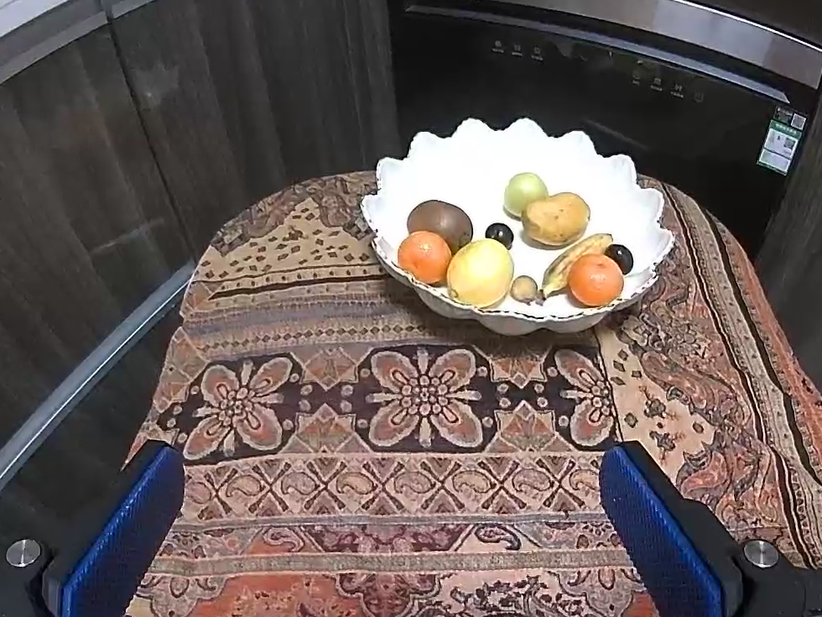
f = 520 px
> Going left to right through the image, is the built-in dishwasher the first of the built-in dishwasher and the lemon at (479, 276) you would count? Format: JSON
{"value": "no"}
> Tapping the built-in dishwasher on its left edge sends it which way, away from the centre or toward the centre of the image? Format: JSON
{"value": "away from the centre"}
